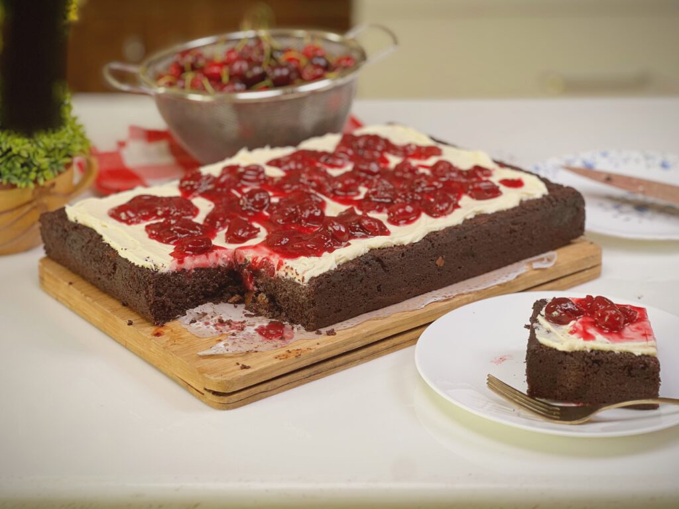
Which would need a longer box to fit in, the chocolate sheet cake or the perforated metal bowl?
chocolate sheet cake
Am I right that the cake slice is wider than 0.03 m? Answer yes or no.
Yes.
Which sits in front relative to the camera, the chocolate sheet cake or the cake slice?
cake slice
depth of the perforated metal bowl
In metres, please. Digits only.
1.087
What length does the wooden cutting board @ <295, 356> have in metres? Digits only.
0.356
